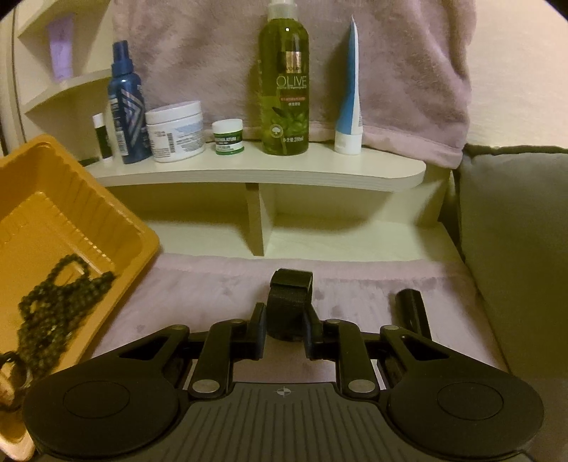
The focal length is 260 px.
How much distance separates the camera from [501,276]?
172mm

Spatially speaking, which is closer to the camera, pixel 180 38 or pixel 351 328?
pixel 351 328

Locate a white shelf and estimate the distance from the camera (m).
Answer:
(249, 171), 0.221 m

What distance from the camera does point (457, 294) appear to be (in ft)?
0.699

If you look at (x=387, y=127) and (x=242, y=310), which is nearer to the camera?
(x=242, y=310)

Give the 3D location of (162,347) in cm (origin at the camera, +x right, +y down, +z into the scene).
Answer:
(-3.6, 3.1, 7.0)

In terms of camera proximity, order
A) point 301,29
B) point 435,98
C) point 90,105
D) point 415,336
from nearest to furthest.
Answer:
point 415,336, point 301,29, point 435,98, point 90,105

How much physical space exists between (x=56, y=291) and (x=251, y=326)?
221 mm

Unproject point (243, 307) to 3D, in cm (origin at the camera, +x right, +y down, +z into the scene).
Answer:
(-3.2, 5.2, 21.5)

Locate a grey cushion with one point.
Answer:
(515, 231)

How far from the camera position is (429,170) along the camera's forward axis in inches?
10.84

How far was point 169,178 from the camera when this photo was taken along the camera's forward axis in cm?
23.5

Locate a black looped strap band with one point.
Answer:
(289, 295)

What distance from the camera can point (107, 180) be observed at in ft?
0.815

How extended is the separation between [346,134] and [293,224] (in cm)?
12.9

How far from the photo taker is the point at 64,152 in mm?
208

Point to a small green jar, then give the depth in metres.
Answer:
(228, 137), 0.242 metres

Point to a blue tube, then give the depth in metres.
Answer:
(350,96), 0.206 metres

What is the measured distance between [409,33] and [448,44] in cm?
4.8

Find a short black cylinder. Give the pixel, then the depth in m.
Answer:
(412, 309), 0.185 m

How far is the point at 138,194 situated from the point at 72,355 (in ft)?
0.847

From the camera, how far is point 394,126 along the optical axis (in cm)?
24.2

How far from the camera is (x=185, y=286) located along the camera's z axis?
234 millimetres
